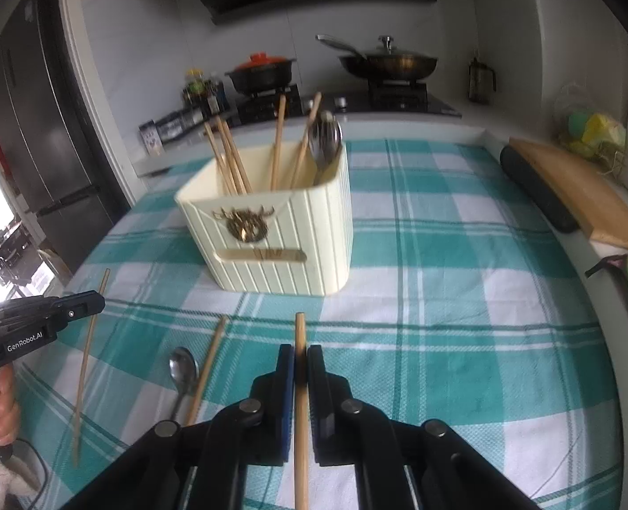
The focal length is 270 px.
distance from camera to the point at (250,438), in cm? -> Approximately 6.1 centimetres.
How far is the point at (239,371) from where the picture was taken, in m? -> I'd say 0.229 metres.
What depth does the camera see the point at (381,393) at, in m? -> Roughly 0.198 metres.
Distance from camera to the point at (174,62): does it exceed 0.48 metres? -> Yes
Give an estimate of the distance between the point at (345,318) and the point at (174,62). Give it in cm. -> Just about 123.3 centimetres.
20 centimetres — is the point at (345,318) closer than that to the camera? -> No
